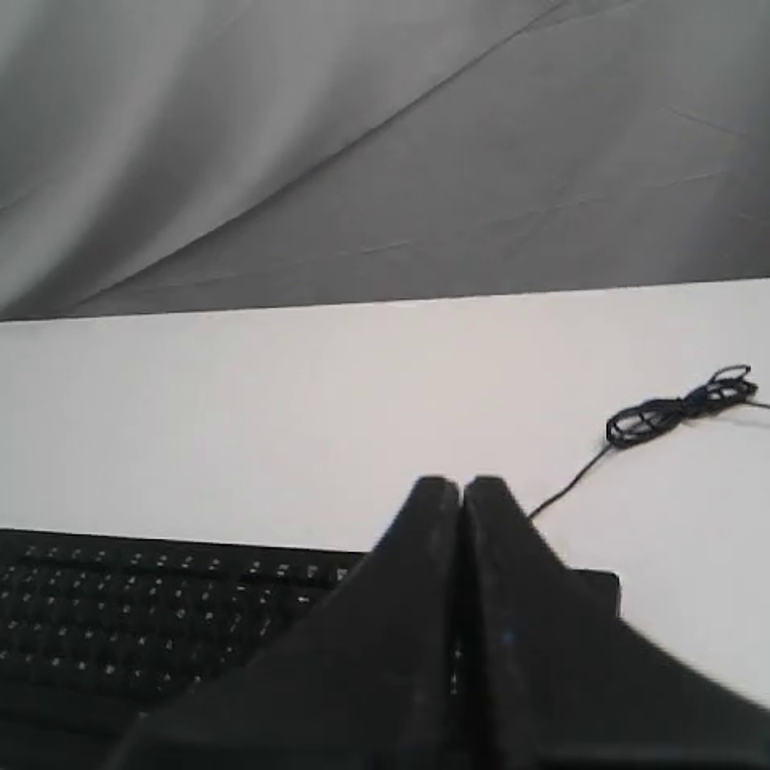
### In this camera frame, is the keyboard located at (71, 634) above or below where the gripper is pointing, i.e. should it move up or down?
down

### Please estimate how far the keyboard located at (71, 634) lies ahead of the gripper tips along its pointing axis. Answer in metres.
approximately 0.280 meters

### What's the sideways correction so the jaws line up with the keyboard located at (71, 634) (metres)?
0.219 meters to the left

